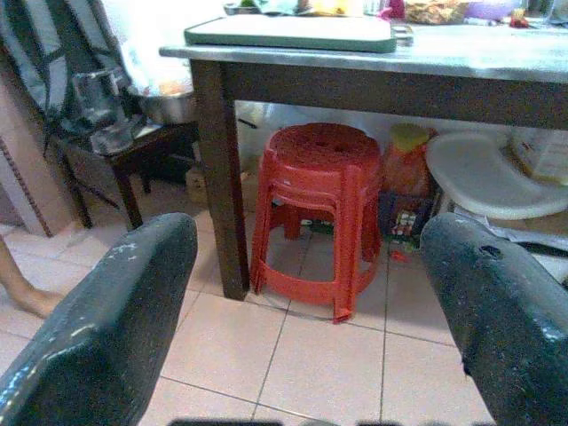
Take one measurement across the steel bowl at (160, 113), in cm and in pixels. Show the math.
Actual size ≈ 8.5 cm
Opposite edges: (160, 124), (162, 95)
Size in pixels = √((162 - 160)² + (124 - 95)²) = 29 px
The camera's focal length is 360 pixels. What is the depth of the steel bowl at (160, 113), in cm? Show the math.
Distance from the camera = focal length · actual size / size in pixels = 360 · 8.5 / 29 = 105.5 cm
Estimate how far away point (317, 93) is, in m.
0.65
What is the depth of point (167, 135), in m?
1.05
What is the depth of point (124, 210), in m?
1.04
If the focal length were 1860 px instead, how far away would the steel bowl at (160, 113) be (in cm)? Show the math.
Distance from the camera = focal length · actual size / size in pixels = 1860 · 8.5 / 29 = 545.2 cm
